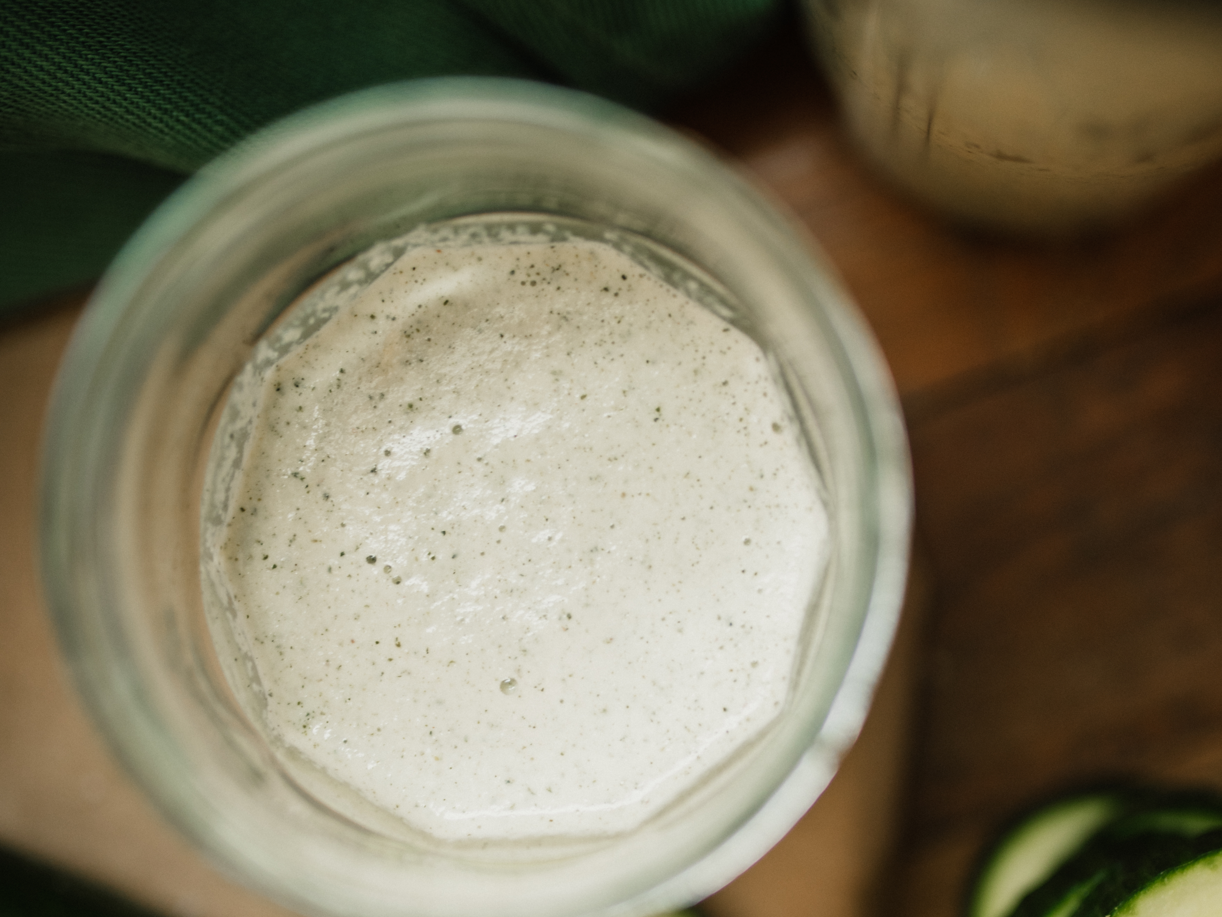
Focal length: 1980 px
### what depth is the creamy white dressing @ (510, 536) at
Report lengths in meters. Just the number.
0.214

### Range to the glass jar @ (180, 401), in meters? Just the number.
0.217

### How far into the scene is point (227, 24), counting from the camera, in meters? Just the number.
0.236

### Distance of the glass jar @ (180, 401) relative to the creamy white dressing @ (510, 536), in meters? Just the number.
0.040

### distance camera point (772, 389)
Report lengths in meters. Just the number.
0.216

